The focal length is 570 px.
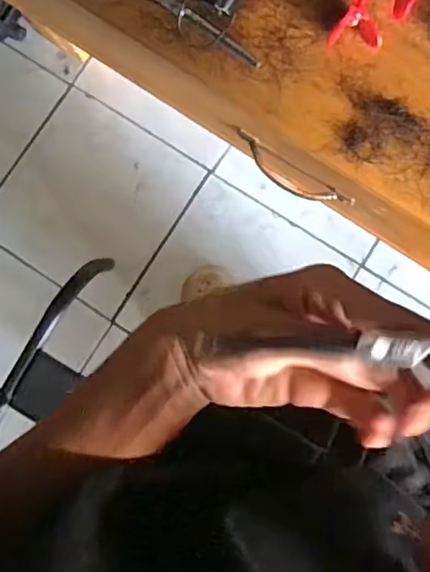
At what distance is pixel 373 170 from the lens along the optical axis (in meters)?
0.37

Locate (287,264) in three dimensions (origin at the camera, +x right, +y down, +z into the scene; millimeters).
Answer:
(162, -49, 1277)

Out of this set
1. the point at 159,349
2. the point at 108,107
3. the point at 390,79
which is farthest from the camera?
the point at 108,107

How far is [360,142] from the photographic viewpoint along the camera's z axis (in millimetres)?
366

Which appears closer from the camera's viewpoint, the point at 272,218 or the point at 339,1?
the point at 339,1

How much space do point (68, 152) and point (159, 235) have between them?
28.2 cm

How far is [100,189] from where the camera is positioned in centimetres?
129.0

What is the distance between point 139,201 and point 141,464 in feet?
3.34

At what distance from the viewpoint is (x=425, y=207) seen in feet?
1.19

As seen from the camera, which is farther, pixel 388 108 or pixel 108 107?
pixel 108 107

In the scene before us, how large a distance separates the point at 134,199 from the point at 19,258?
0.29m

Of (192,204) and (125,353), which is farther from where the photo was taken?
(192,204)

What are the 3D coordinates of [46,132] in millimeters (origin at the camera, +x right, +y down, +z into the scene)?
(-389, -355, 1310)

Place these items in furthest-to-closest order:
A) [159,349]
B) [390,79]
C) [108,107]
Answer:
[108,107], [390,79], [159,349]

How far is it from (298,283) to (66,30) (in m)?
0.37

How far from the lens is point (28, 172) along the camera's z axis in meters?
1.31

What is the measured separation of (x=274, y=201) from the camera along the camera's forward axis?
1.26 m

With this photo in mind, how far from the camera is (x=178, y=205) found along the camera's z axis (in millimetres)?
1282

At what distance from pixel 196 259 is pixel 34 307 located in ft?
1.22

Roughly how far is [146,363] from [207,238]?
0.99 meters

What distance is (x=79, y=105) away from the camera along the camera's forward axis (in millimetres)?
1275

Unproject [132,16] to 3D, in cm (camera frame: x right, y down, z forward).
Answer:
(-5.8, -18.9, 38.3)

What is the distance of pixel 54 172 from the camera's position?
130.4 cm
